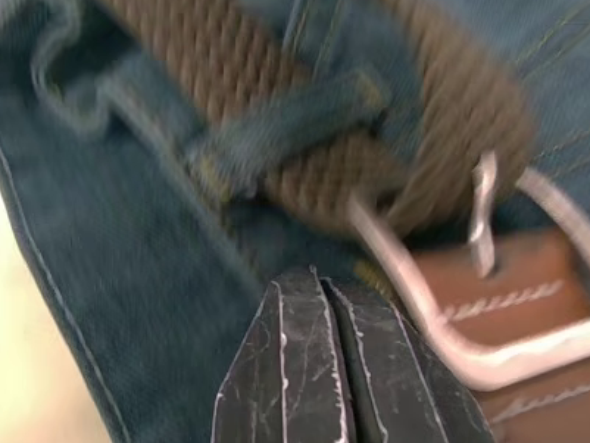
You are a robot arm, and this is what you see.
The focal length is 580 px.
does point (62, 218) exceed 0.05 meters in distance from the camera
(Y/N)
Y
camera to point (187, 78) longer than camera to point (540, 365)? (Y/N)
Y
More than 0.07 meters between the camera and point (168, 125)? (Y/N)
Y
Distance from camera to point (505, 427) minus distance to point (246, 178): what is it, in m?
-0.022 meters
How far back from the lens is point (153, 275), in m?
0.108 meters
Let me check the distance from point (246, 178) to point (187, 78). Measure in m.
0.026 meters
